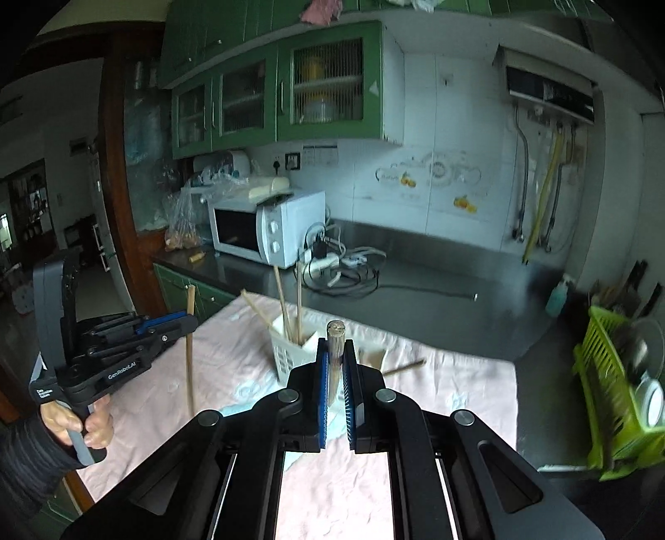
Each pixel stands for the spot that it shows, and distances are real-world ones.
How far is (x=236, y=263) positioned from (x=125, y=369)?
924 millimetres

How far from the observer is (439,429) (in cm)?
6.6

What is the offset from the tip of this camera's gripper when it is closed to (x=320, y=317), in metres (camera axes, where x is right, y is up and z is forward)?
(-0.032, -0.057, 0.558)

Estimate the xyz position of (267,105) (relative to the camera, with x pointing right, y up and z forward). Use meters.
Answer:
(-0.223, 0.616, 0.716)

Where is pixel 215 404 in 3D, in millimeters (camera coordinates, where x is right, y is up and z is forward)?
(-227, -237, 422)

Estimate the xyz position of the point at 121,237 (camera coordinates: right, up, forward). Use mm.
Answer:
(-1049, 224, 941)

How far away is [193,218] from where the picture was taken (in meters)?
1.139

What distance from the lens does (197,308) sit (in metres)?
1.064

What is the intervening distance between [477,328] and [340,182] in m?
0.814

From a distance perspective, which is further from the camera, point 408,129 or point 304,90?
point 408,129

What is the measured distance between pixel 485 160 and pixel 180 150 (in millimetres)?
1384

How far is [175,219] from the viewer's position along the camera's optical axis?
1.121 m

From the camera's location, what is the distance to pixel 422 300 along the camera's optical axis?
0.786 m

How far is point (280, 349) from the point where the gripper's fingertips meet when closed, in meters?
0.313

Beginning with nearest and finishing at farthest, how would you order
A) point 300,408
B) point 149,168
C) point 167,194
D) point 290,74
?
point 300,408 < point 290,74 < point 149,168 < point 167,194

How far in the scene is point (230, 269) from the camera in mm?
966

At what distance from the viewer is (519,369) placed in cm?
50.0

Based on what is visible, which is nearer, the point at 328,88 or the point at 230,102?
the point at 328,88

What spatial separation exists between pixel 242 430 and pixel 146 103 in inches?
62.58

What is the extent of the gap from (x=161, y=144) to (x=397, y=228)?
1.351 metres

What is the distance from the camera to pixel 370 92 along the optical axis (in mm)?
571

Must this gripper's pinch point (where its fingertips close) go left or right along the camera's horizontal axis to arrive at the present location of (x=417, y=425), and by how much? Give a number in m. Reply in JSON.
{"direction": "right", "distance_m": 0.024}

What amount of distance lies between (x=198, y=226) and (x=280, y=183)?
49.5 centimetres

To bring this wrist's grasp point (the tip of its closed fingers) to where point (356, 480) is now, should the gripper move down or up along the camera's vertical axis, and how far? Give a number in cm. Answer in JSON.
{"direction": "down", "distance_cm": 26.9}

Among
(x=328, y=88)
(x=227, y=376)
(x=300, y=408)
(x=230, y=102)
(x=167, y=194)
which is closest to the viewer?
(x=300, y=408)

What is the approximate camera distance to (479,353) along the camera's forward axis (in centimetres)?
56.5

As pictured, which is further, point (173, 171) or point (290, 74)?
point (173, 171)
